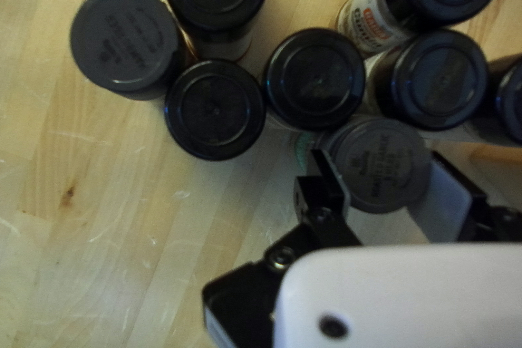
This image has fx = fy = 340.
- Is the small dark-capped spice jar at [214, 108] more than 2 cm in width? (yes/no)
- Yes
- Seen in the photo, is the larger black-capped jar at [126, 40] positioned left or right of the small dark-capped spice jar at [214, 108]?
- Left
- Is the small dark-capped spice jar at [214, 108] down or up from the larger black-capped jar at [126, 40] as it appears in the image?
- Down
